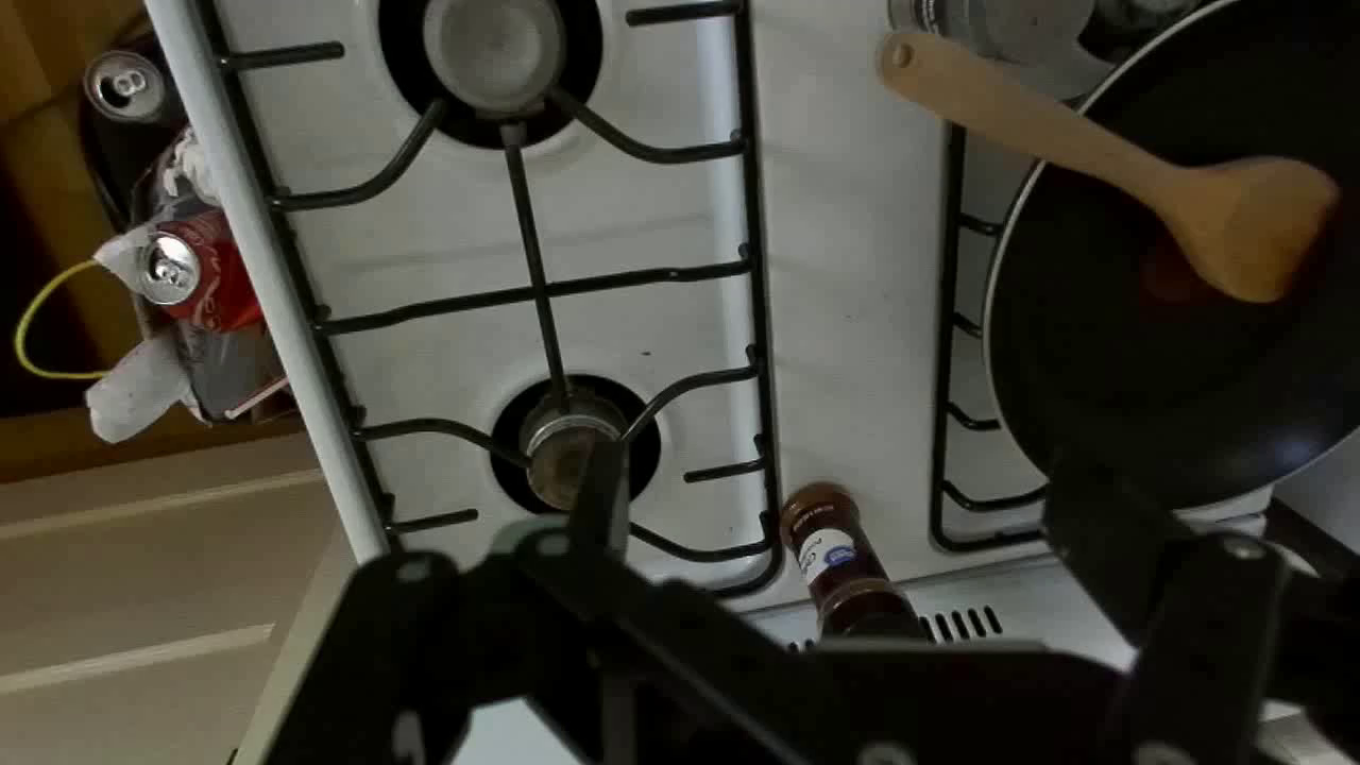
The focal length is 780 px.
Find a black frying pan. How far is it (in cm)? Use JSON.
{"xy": [1149, 393], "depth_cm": 44.5}
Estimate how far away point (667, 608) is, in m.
0.094
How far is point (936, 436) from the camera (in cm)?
47.1
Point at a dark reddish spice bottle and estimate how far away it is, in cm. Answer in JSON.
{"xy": [834, 554], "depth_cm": 43.1}
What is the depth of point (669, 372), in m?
0.451
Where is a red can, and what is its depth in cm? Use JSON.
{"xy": [217, 281], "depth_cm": 57.2}
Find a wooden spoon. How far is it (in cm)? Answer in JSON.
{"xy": [1242, 230], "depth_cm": 37.3}
